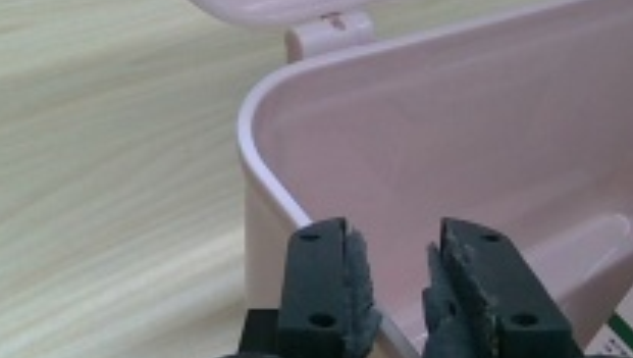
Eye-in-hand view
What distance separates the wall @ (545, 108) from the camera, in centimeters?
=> Somewhere near 21.3 centimeters.
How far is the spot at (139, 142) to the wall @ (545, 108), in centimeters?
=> ~18.5 centimeters
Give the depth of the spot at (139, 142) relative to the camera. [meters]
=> Estimated at 0.314 meters.
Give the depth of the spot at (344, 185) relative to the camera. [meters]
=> Approximately 0.180 meters.
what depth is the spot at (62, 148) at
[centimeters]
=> The camera is 30.6 centimeters from the spot at (62, 148).
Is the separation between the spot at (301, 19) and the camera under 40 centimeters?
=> yes
